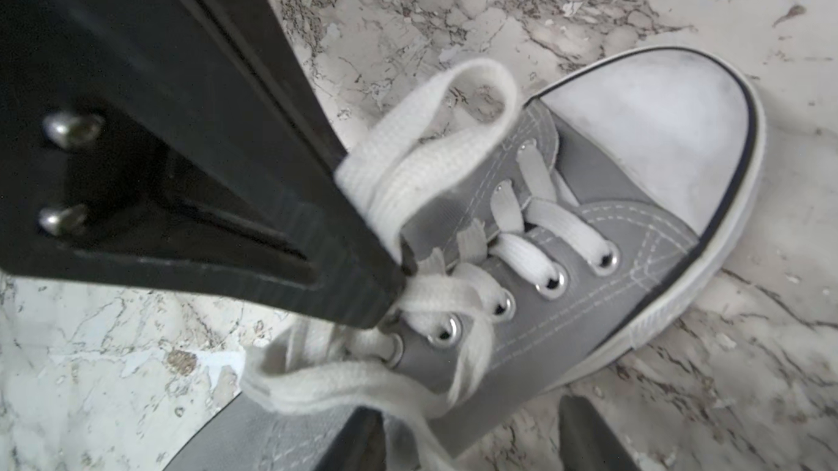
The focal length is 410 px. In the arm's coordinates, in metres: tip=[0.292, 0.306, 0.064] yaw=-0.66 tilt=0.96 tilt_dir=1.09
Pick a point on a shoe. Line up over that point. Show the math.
Shoe: at (602, 208)
Going straight down, the gripper lands at: (503, 425)
Gap right in the image ≈ 0.039 m
Gap up in the image ≈ 0.053 m
Image right, in the arm's axes = (cos(yaw), sin(yaw)) = (cos(-0.66), sin(-0.66)) = (0.790, -0.613)
Image up, in the arm's axes = (-sin(yaw), cos(yaw)) = (0.613, 0.790)
Move = gap right × image right + gap up × image up = 0.039 × (0.790, -0.613) + 0.053 × (0.613, 0.790) = (0.063, 0.018) m
Target = tip + move = (0.292, 0.306) + (0.063, 0.018) = (0.355, 0.324) m
Distance to move = √(0.063² + 0.018²) = 0.066 m
Lined up to begin with (within 0.02 m)? 0.066 ≥ 0.02, so no
